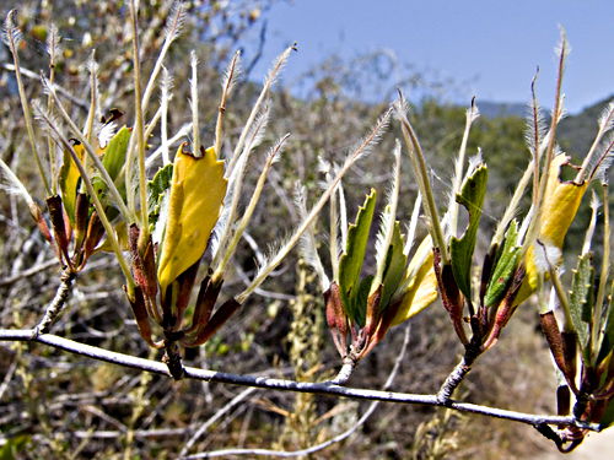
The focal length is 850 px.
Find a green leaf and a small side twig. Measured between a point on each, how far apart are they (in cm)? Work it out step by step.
Green leaf: pixel (470, 233), depth ≈ 11.6 cm
Small side twig: pixel (57, 303), depth ≈ 13.1 cm
Gap in the image plane ≈ 6.2 cm
Depth gap = 13.1 - 11.6 = 1.5 cm
Straight-line distance = √(gap in the image plane² + depth gap²) = √(6.2² + 1.5²) = 6.4 cm
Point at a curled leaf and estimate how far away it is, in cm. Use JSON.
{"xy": [190, 212], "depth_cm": 11.2}
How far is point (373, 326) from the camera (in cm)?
12.6
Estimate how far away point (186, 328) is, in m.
0.121
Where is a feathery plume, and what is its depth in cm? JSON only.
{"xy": [310, 239], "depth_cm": 13.0}
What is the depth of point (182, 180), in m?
0.111
